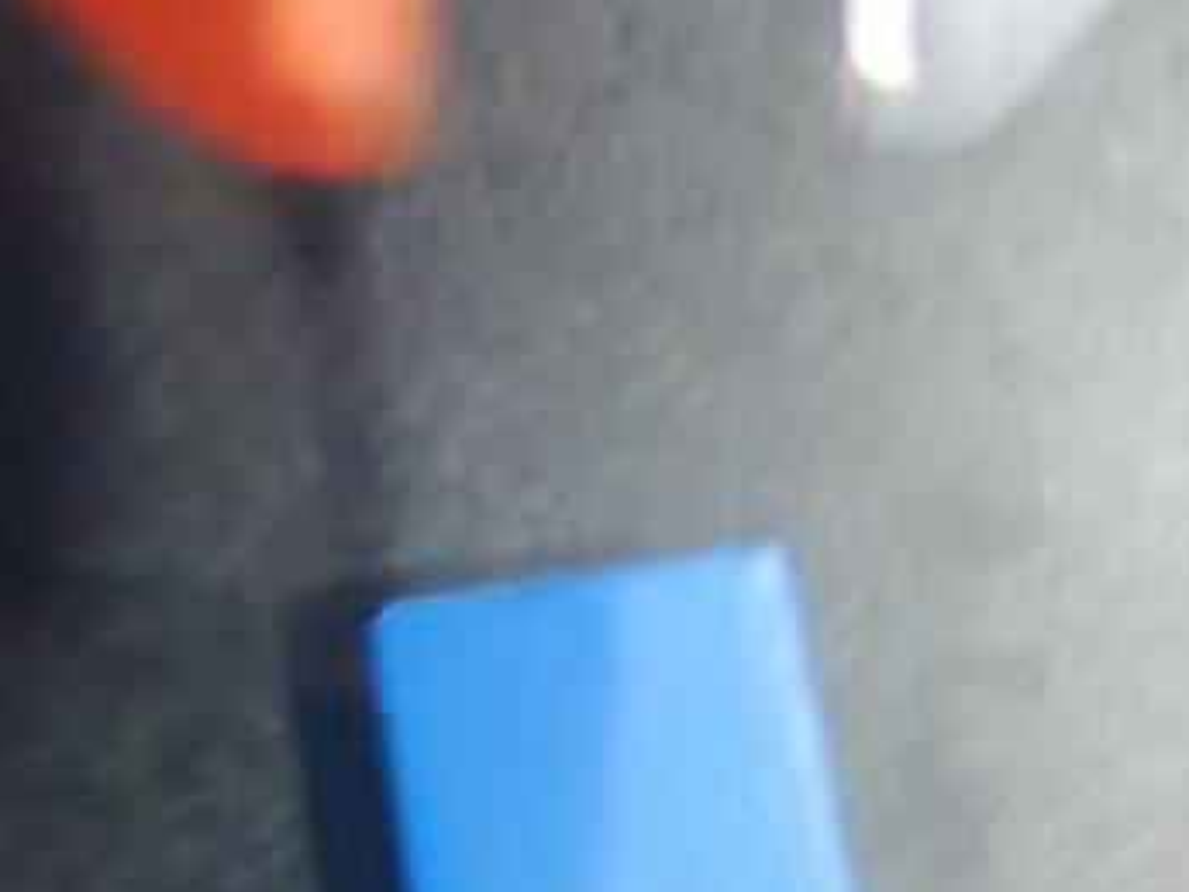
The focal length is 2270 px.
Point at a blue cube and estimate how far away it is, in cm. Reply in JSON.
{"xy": [601, 731], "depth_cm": 16.2}
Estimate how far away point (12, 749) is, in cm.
18.9
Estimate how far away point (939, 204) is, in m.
0.209
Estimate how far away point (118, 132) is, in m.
0.210
